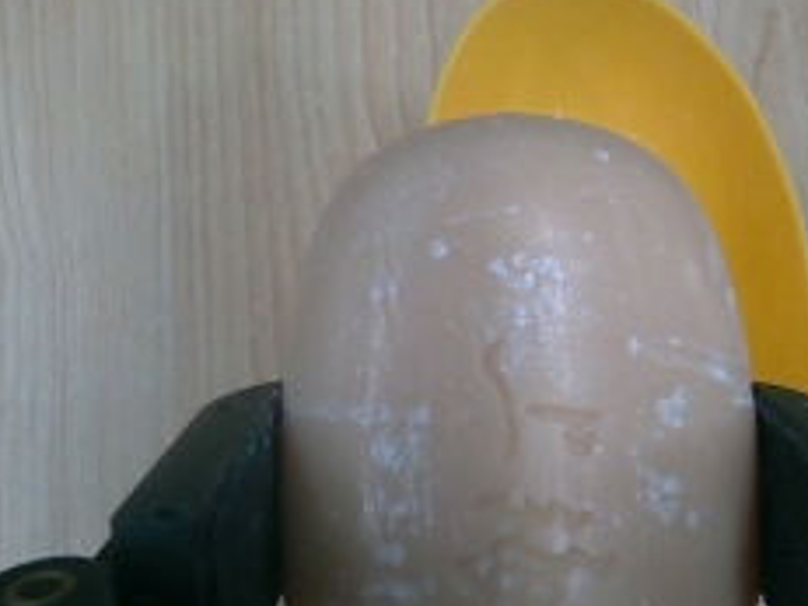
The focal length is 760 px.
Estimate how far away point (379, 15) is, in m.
0.217
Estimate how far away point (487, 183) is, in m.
0.081
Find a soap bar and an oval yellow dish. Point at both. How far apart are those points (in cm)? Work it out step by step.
Soap bar: pixel (519, 509), depth: about 7.4 cm
Oval yellow dish: pixel (575, 50), depth: about 16.4 cm
Offset across the image: about 8.8 cm
Depth offset = 16.4 - 7.4 = 9.0 cm
Straight-line distance = sqrt(offset across the image^2 + depth offset^2) = sqrt(8.8^2 + 9.0^2) = 12.6 cm
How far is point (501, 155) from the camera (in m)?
0.084
